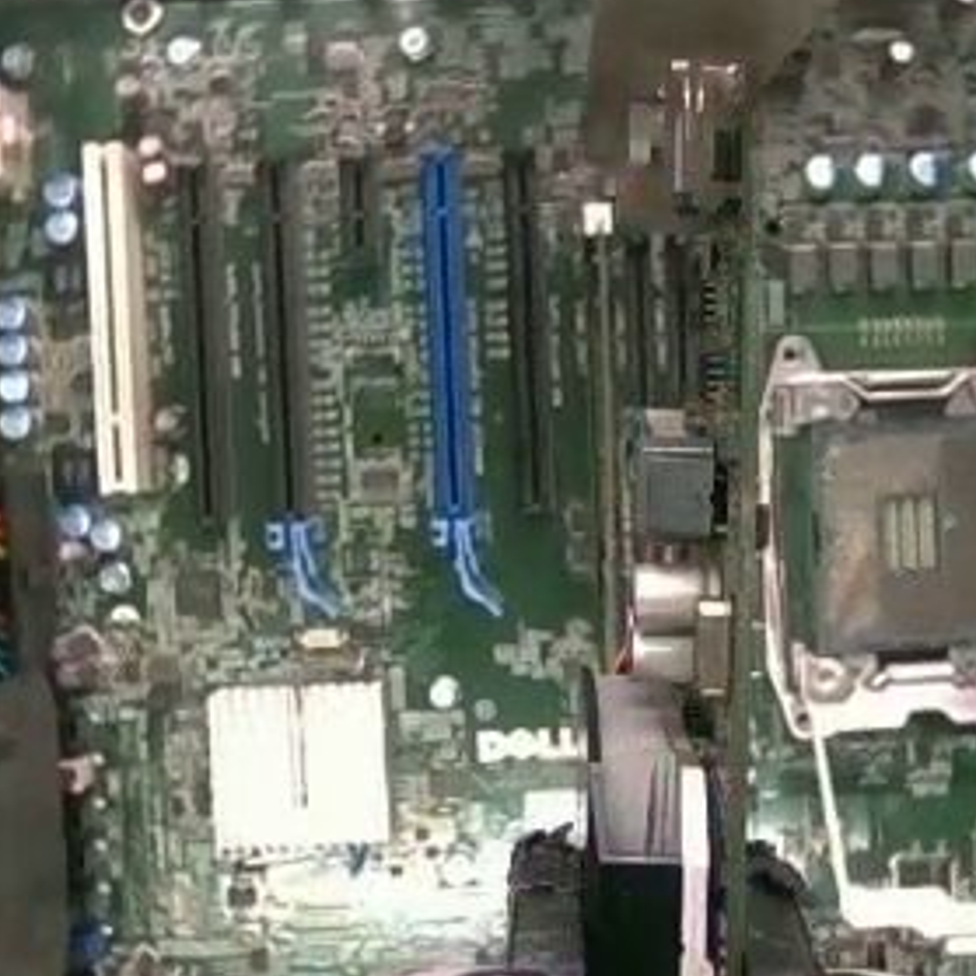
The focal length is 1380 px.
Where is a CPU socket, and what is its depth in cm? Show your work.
Position in the image: (911, 568)
Edge pixels: (905, 373), (913, 716)
Span in pixels = sqrt((913 - 905)^2 + (716 - 373)^2) = 343 px
Actual span: about 8.7 cm
Depth = focal length * actual span / span in pixels = 1380 * 8.7 / 343 = 35.0 cm
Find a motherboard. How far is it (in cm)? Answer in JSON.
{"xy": [351, 358], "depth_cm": 35.0}
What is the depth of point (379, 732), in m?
0.346
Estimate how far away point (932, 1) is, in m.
0.350
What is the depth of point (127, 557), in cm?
35.0
